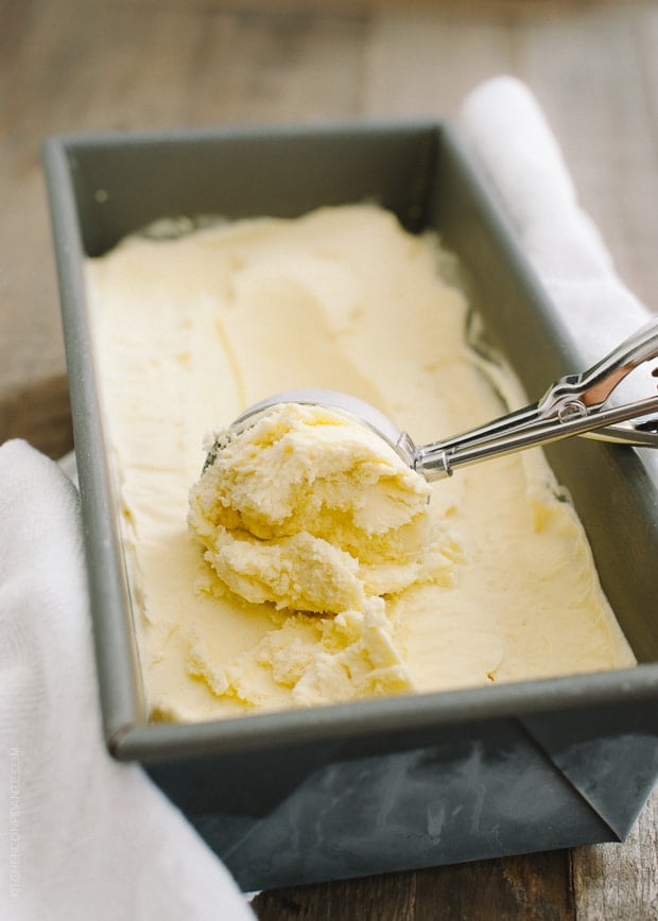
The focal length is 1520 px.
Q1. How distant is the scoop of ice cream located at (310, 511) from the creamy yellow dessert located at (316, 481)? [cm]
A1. 0.8 cm

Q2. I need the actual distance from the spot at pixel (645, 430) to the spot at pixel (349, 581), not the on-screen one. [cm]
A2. 7.9 cm

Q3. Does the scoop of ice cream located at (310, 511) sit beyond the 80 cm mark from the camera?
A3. no

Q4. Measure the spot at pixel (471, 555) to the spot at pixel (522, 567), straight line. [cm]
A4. 1.3 cm

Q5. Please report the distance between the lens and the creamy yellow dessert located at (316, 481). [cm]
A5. 36.2 cm

